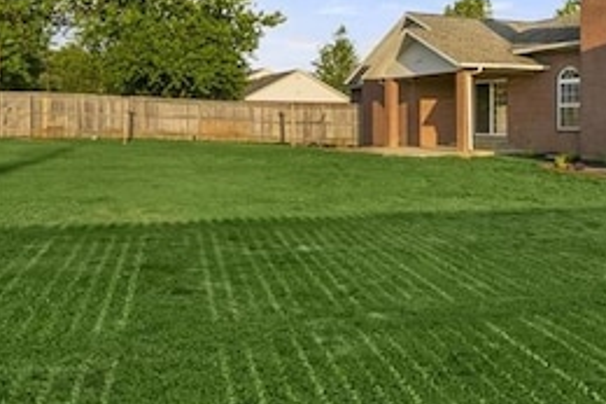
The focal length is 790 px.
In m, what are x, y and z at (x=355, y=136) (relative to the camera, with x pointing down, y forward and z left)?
(-2.82, 33.37, -2.21)

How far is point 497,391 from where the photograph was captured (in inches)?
155

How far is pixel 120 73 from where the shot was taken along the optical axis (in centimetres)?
3743

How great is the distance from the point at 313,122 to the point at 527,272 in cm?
2681

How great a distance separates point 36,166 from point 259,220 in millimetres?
8947

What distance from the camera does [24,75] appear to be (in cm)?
4028

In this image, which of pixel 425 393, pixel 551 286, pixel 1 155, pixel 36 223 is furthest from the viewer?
pixel 1 155

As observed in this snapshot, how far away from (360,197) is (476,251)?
4.68 meters

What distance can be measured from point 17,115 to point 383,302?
28.2 metres

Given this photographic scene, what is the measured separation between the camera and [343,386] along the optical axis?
398cm

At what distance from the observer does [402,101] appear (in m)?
26.1

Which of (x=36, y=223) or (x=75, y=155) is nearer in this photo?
(x=36, y=223)

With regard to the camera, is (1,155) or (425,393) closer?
(425,393)

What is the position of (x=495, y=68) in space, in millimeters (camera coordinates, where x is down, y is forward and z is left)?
(-3507, 20540, -5027)

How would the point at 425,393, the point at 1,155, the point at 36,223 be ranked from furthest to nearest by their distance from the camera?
the point at 1,155, the point at 36,223, the point at 425,393

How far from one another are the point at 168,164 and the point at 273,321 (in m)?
13.7

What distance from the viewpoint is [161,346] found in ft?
14.9

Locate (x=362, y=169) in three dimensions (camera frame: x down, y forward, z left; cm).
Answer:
(-75, 1737, -130)

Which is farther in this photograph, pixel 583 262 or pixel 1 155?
pixel 1 155

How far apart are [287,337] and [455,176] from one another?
36.8ft

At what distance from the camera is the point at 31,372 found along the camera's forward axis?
409 cm

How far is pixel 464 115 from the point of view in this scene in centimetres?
2136

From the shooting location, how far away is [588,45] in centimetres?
1844
